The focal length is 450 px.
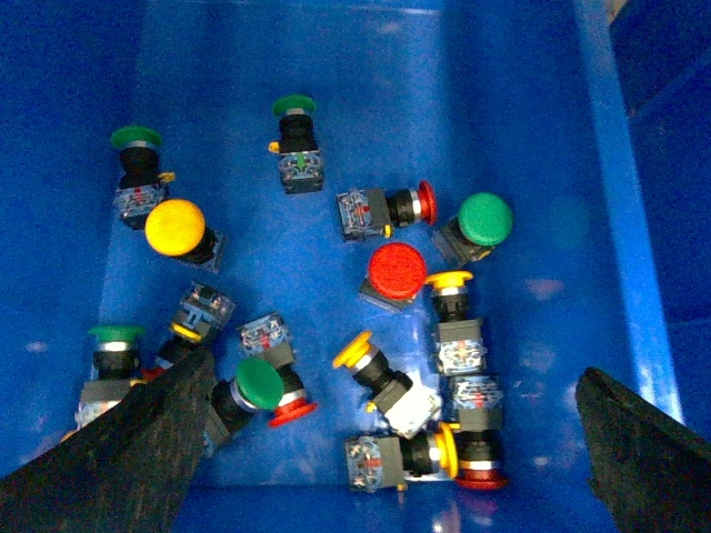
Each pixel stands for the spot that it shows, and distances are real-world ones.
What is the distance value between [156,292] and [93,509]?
0.989ft

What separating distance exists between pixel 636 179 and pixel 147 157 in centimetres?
33.3

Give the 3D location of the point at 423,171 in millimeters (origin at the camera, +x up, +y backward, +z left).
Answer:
(90, -389, -60)

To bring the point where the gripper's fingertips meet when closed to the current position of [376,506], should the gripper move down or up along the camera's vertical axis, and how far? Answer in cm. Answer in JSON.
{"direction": "down", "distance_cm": 12.3}

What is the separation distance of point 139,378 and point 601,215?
0.986ft

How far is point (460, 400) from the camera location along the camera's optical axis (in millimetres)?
312

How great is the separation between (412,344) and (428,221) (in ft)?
0.325

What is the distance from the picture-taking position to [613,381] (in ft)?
0.298

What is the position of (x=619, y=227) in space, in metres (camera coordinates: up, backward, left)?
(0.022, -0.205, -0.123)

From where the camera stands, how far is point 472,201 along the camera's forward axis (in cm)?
30.0

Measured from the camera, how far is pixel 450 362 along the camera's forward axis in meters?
0.317

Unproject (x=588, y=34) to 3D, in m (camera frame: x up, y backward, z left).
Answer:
(0.128, -0.235, -0.125)

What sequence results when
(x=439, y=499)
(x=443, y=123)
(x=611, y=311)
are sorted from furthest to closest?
(x=443, y=123) → (x=439, y=499) → (x=611, y=311)

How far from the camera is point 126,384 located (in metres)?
0.293

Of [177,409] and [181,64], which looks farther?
[181,64]

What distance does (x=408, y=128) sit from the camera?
0.402 meters

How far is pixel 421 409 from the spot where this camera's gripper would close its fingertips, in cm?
22.1

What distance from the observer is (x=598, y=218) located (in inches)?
8.51

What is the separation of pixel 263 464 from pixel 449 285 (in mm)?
183

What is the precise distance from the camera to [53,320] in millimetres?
286

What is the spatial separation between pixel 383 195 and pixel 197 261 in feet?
0.494

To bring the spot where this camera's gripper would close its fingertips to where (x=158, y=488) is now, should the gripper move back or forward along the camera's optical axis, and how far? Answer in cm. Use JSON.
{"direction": "back", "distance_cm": 2.8}

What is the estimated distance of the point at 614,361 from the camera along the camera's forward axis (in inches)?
7.84

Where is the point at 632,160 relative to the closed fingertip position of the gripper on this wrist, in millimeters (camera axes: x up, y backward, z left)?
(77, -114, -127)

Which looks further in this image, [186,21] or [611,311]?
[186,21]

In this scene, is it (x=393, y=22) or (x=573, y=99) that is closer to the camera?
(x=573, y=99)

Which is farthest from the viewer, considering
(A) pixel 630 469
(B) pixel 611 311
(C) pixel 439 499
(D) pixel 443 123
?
(D) pixel 443 123
